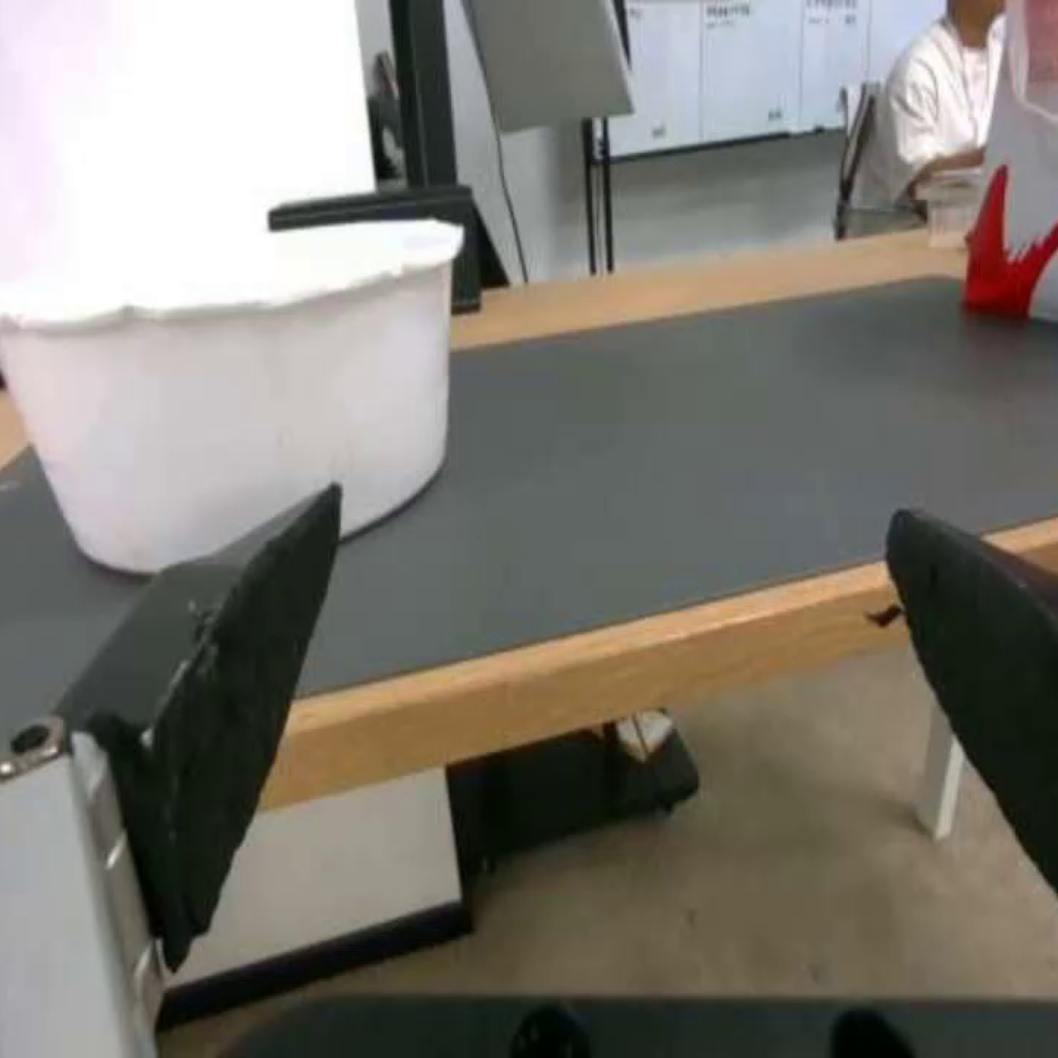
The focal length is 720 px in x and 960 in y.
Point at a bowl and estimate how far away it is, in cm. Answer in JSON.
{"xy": [227, 388], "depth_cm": 28.9}
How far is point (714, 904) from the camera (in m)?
1.146
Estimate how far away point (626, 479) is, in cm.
38.5
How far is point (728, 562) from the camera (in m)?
0.314
